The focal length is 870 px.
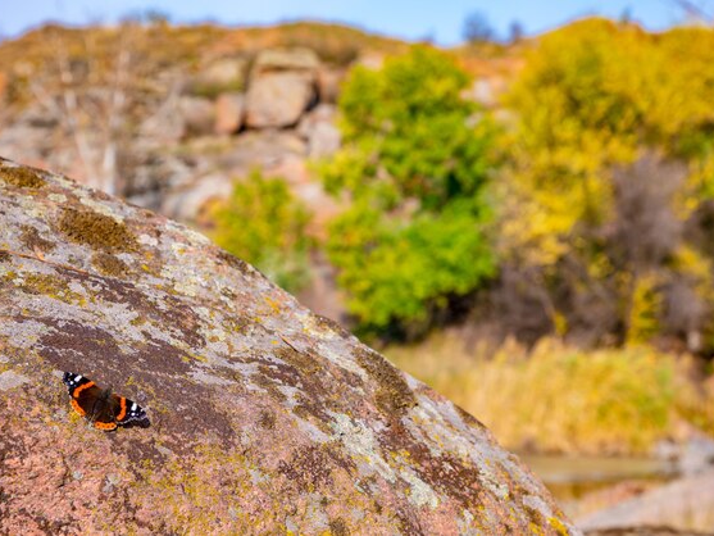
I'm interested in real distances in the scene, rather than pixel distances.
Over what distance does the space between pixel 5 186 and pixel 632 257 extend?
2192 centimetres

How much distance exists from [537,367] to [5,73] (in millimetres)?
42654

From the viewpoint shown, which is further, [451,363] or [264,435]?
[451,363]

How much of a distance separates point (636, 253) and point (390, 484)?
2189 cm

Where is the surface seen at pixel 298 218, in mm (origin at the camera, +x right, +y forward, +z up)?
(-1648, 24215, 1380)

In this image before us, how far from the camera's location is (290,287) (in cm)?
2243

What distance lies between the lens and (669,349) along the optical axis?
22415 millimetres

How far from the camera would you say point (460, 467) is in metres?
1.83

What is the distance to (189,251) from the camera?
208 centimetres

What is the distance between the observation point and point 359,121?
24.4 meters

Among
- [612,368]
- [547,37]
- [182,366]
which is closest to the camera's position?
[182,366]

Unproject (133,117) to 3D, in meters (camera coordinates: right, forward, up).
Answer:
(-9.98, 38.79, 6.74)

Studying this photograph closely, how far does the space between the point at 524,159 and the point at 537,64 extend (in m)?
4.65

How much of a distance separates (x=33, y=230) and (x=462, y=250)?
20.7 meters

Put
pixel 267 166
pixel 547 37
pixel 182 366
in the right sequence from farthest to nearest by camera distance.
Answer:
pixel 267 166, pixel 547 37, pixel 182 366

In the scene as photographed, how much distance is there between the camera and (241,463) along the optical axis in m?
1.53

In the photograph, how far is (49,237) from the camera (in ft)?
6.21

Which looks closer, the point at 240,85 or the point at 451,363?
the point at 451,363

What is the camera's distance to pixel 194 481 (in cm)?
145

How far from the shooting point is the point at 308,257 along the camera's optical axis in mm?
25104

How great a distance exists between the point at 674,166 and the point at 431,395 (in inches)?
969

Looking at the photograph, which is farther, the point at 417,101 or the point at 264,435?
the point at 417,101

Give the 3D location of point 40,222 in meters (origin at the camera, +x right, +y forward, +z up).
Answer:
(-0.70, 1.93, 0.10)
